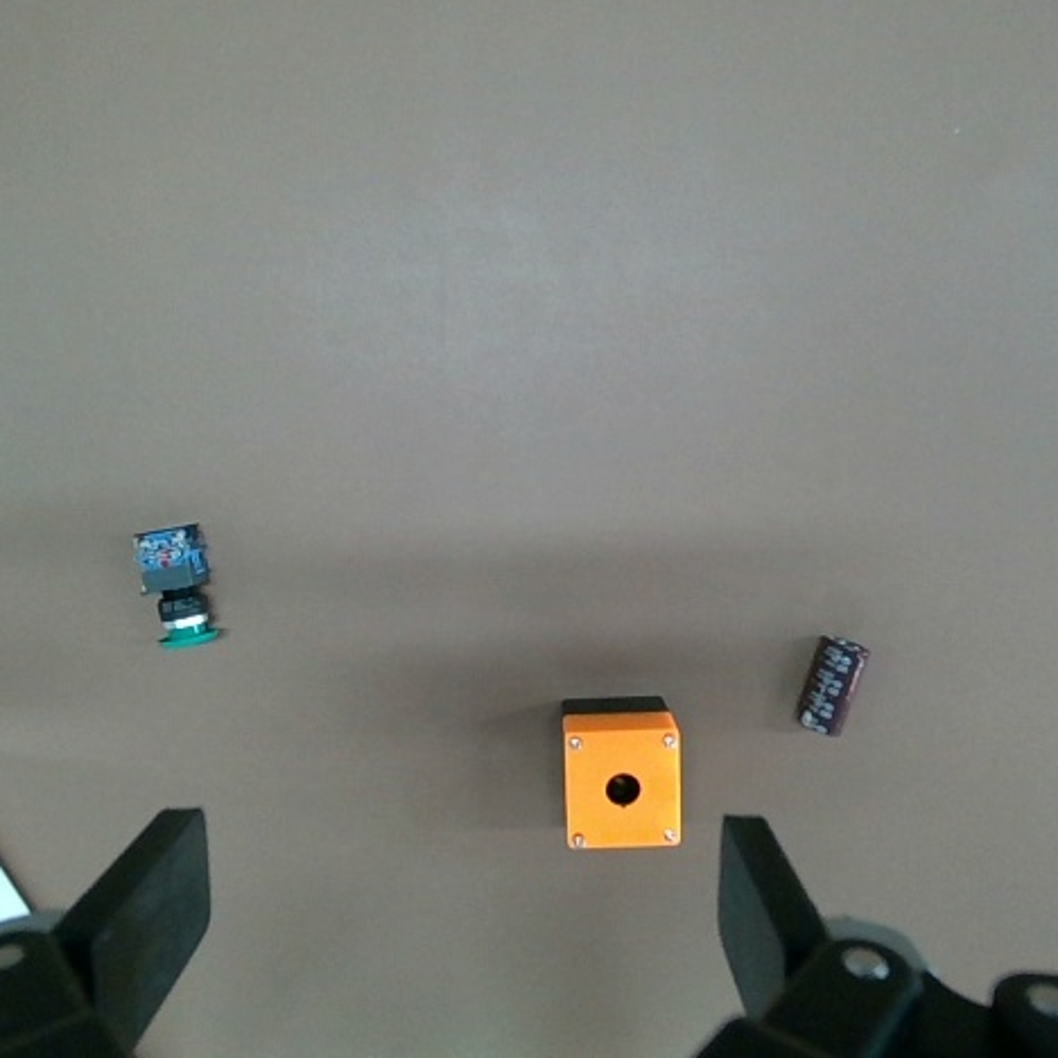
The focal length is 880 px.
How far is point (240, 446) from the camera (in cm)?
58.3
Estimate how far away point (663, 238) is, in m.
0.563
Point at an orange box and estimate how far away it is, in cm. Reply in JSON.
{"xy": [622, 740], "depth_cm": 55.0}
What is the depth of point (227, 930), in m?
0.632
